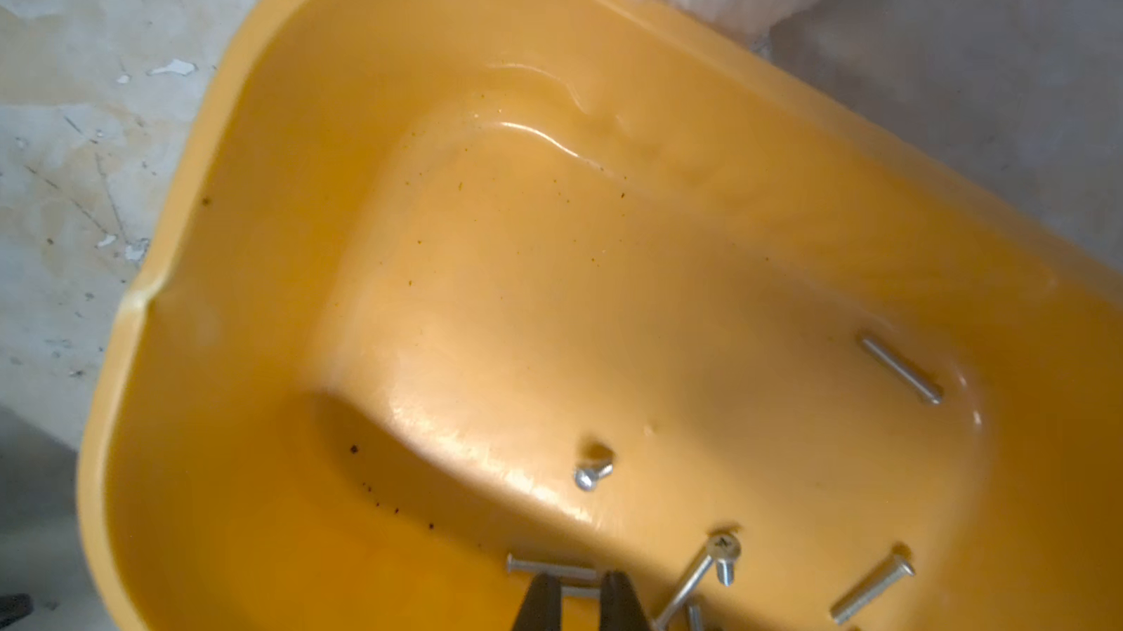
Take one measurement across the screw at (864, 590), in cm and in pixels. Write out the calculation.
Physical span ≈ 3.1 cm
Edges: (831, 614), (908, 560)
Span in pixels = sqrt((908 - 831)^2 + (614 - 560)^2) = 94 px
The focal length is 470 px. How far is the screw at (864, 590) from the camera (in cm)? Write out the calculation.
Distance from the camera = focal length * physical span / span in pixels = 470 * 3.1 / 94 = 15.5 cm
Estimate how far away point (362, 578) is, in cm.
15.0
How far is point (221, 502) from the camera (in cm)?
12.1
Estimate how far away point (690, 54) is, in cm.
8.7
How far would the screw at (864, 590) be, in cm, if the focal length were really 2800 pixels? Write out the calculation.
Distance from the camera = focal length * physical span / span in pixels = 2800 * 3.1 / 94 = 92.3 cm
